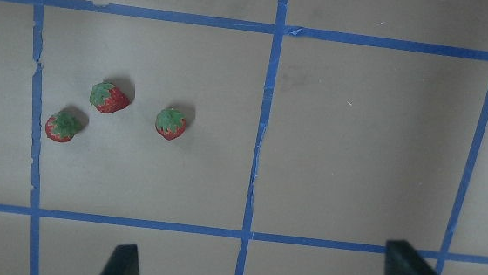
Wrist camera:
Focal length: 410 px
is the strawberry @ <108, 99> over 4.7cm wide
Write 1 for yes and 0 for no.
0
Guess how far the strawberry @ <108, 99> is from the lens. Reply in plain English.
The depth of the strawberry @ <108, 99> is 39.8cm.
